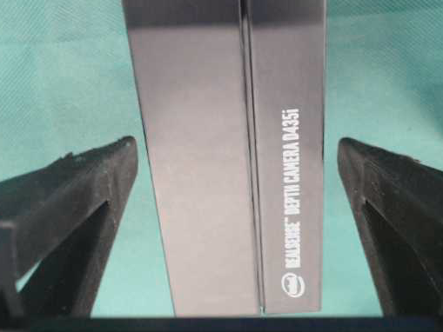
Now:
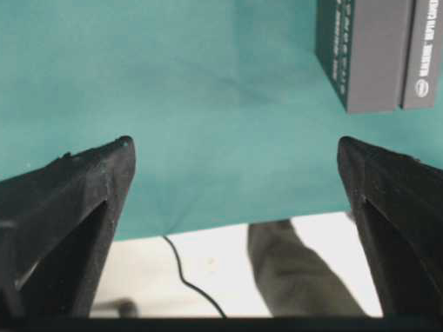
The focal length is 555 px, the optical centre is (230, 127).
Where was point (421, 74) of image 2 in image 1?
[290, 270]
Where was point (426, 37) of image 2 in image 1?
[289, 215]
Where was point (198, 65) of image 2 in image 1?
hidden
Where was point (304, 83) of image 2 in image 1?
hidden
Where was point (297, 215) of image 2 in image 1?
out of view
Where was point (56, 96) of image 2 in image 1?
out of view
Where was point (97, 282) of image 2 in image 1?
on the gripper
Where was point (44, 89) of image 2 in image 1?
out of view
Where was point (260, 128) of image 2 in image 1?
[124, 270]
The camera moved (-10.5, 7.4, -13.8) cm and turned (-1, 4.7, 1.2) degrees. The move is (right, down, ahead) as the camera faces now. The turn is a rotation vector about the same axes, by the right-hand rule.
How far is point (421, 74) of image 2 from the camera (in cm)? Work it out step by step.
Match in image 1: (290, 270)
Lens distortion: small
With the camera's turn undone = (290, 270) rotated by (1, -4.7, -1.2) degrees = (247, 258)
Shift in y = 258 - 74 = 184 px
Pixels from centre = 258 - 127 = 131 px
Depth = (focal length · move down - pixels from centre · move ahead) / shift = (555 · 7.4 - 131 · (-13.8)) / 184 = (4107 - (-1807.8)) / 184 = 5914.8 / 184 = 32.1 cm
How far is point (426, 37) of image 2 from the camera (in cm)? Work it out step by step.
Match in image 1: (289, 215)
Lens distortion: small
With the camera's turn undone = (289, 215) rotated by (1, -4.7, -1.2) degrees = (245, 204)
Shift in x = 245 - 426 = -181 px
Pixels from centre = 245 - 230 = 15 px
Depth = (focal length · move right - pixels from centre · move ahead) / shift = (555 · (-10.5) - 15 · (-13.8)) / (-181) = (-5827.5 - (-207)) / (-181) = -5620.5 / (-181) = 31.1 cm
